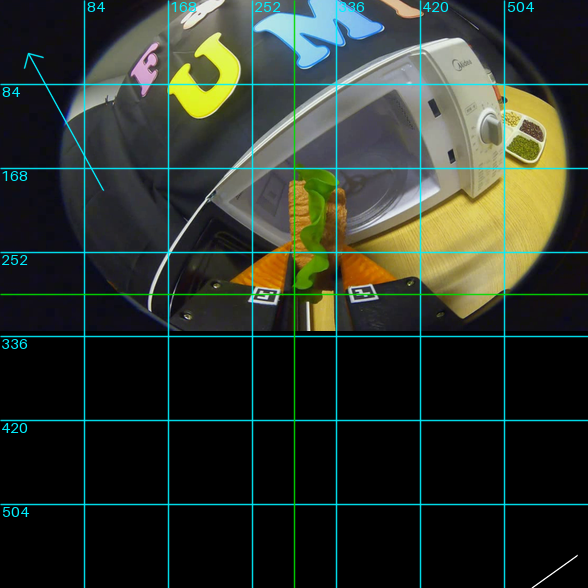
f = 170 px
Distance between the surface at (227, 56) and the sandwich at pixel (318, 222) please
approx. 59.0cm
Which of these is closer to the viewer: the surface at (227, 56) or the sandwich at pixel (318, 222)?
the sandwich at pixel (318, 222)
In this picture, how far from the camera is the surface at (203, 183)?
approx. 63.2cm
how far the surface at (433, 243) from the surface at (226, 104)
approx. 62.3cm
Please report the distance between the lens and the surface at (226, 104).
approx. 48.4cm
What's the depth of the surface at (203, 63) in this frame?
approx. 43.2cm
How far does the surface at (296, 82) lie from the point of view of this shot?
approx. 43.2cm
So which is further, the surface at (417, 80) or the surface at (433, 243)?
the surface at (433, 243)
